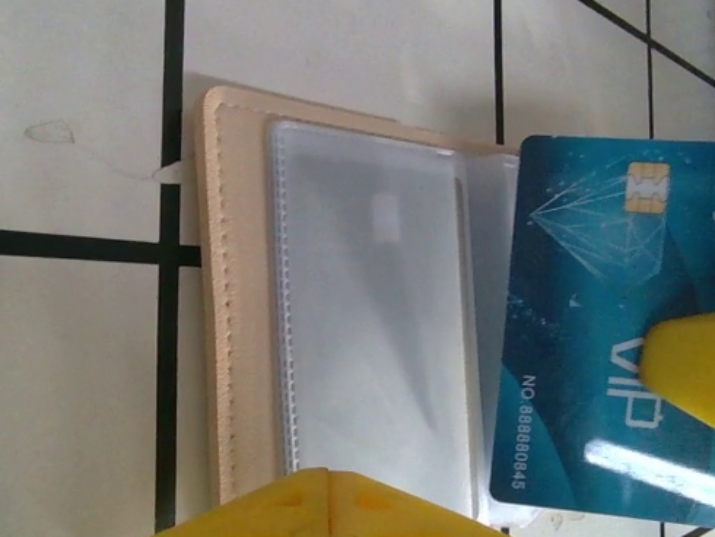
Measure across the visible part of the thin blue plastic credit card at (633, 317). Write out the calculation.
Actual span ~ 8.5 cm
Edge pixels: (616, 515), (650, 141)
Span in pixels = sqrt((650 - 616)**2 + (515 - 141)**2) = 376 px
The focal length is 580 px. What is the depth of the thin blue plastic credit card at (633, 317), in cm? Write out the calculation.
Distance = focal length * actual span / span in pixels = 580 * 8.5 / 376 = 13.1 cm
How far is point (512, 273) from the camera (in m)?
0.136
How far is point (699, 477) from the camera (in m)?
0.127
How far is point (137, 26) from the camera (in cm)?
10.2
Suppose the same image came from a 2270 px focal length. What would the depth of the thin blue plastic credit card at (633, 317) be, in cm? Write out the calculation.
Distance = focal length * actual span / span in pixels = 2270 * 8.5 / 376 = 51.3 cm
